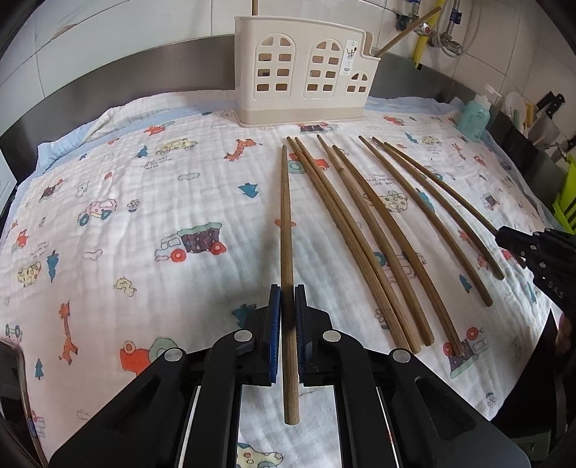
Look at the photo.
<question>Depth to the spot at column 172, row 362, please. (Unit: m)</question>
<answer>0.060 m</answer>
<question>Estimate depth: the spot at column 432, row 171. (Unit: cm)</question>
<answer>24.7 cm</answer>
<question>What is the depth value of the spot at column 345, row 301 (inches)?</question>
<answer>5.5 in</answer>
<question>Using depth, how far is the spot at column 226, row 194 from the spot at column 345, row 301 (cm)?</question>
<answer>12.5 cm</answer>
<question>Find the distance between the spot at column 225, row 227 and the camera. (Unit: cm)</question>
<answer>16.4 cm</answer>
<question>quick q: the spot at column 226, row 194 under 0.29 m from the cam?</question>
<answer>yep</answer>
